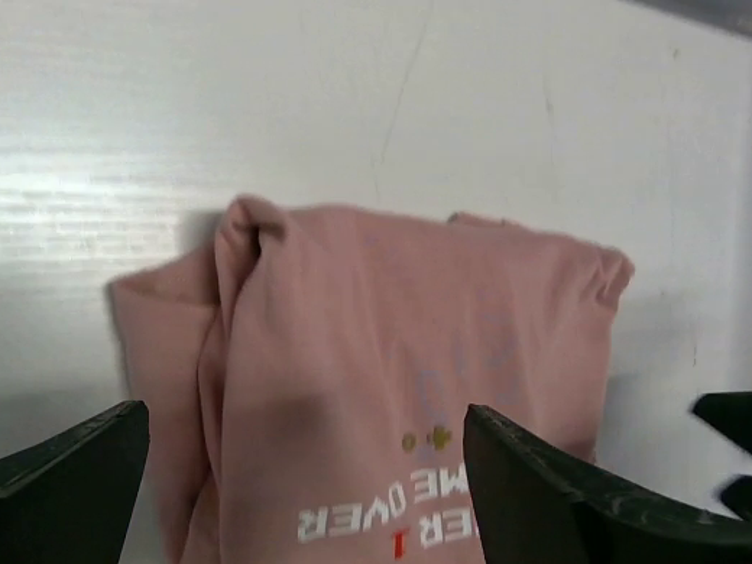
how far the pink cloth @ [310, 355] from gripper fingers
Measure in centimetres. Answer in JSON. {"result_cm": 6.3}
